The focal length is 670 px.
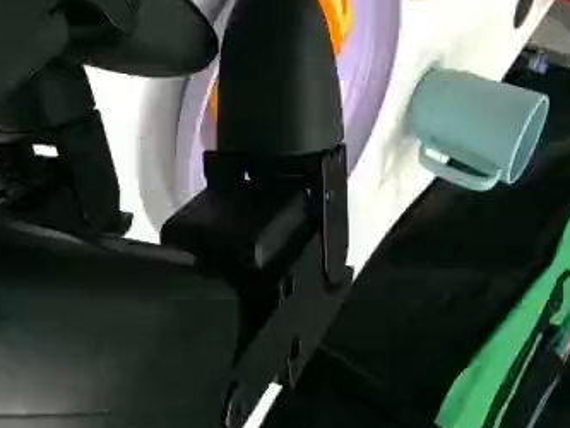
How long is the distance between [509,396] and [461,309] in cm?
40.5

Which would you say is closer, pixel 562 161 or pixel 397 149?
pixel 397 149

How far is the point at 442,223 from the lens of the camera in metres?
1.04

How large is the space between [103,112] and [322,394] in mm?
719

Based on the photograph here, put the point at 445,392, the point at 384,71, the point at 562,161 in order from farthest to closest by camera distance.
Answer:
the point at 562,161 → the point at 445,392 → the point at 384,71

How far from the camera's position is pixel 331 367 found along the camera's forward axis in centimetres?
92.4

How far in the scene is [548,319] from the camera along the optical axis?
49.18 inches

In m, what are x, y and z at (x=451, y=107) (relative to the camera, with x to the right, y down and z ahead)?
(0.138, -0.090, 0.560)

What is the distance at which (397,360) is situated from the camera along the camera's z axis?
92.8 centimetres

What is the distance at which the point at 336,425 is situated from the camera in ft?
2.95

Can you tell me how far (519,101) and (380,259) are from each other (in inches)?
19.58

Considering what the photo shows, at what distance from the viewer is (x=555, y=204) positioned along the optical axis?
3.438 ft

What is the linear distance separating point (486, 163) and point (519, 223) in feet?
1.68

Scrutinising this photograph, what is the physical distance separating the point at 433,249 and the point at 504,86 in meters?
0.48

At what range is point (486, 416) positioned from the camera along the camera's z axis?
1.04 metres

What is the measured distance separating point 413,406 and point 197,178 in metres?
0.66

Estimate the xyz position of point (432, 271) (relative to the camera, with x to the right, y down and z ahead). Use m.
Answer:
(0.212, 0.081, 0.997)

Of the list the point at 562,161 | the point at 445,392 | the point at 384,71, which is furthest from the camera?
the point at 562,161

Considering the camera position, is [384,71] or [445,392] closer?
[384,71]

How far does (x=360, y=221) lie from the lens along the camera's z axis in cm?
58.3

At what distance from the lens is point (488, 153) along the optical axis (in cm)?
55.2

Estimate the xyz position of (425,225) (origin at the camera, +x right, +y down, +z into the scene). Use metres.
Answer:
(0.213, 0.015, 1.044)
